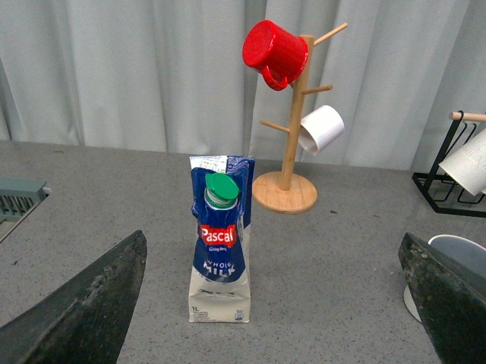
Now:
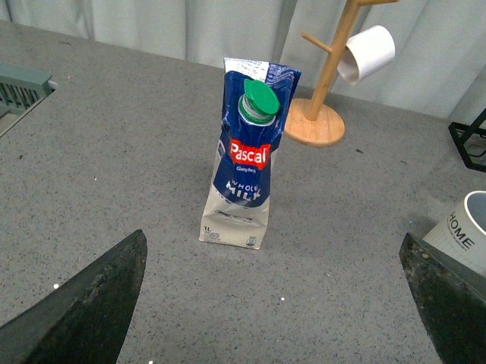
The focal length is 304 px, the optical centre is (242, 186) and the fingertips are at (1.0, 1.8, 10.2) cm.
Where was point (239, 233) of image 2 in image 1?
[226, 308]
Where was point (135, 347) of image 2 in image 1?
out of view
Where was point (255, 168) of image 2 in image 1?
[225, 247]
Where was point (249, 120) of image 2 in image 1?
[214, 207]
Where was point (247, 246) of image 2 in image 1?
[236, 320]
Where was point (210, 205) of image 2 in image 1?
[193, 285]
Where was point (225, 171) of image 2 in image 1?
[201, 252]
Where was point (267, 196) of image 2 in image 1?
[243, 269]
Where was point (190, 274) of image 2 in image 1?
[182, 358]
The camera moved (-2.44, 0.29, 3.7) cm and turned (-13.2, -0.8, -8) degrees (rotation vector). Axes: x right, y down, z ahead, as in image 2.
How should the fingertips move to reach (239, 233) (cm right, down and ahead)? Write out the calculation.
Match in image 1: (226, 308)
Lens distortion: small
Corrected for the turn = (226, 308) rotated by (13.2, 0.8, 8) degrees = (220, 230)
Shift in x = 220 − 239 = -19 px
Pixels from centre = 220 − 242 = -22 px
Depth = (focal length × move right − pixels from centre × move ahead) ÷ shift = (304 × (-2.44) − (-22) × 3.7) ÷ (-19) = (-741.76 − (-81.4)) ÷ (-19) = -660.36 ÷ (-19) = 34.8 cm
Right of the camera = (x − centre x) × depth ÷ focal length = (239 − 242) × 34.8 ÷ 304 = -0.3 cm
Down from the camera = (y − centre y) × depth ÷ focal length = (233 − 186) × 34.8 ÷ 304 = 5.4 cm
Offset = (right, down, depth) − fingertips = (-0.3, 5.4, 34.8) − (1.0, 1.8, 10.2) = (-1.3, 3.6, 24.6) cm
Would closing now pinch that exact spot? no
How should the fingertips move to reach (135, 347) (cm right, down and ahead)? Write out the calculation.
Match in image 1: out of view, so can't triangulate
Depth by eye ≈ 27.6 cm
Right of the camera ≈ -9.8 cm
Down from the camera ≈ 14.8 cm
Offset = (right, down, depth) − fingertips = (-9.8, 14.8, 27.6) − (1.0, 1.8, 10.2) = (-10.8, 13.0, 17.4) cm
Would closing now pinch that exact spot? no
